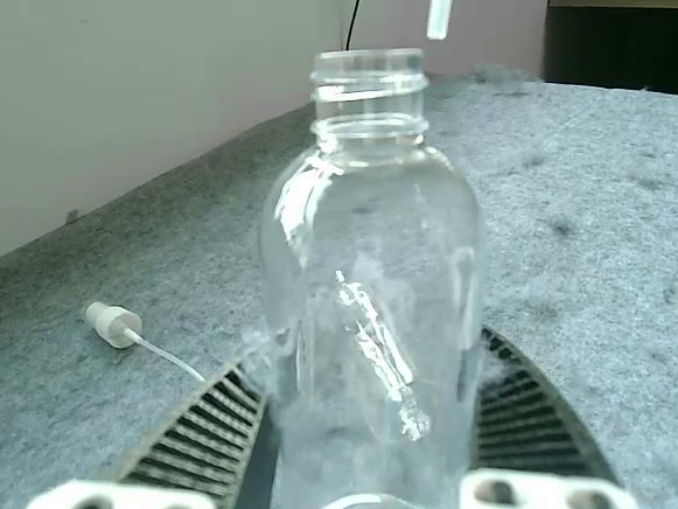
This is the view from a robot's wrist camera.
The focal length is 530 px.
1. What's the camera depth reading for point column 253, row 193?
47.6cm
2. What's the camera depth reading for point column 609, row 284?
31.8cm
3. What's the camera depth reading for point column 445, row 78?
67.7cm
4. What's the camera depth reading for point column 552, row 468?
8.8cm
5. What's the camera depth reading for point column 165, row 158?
53.2cm
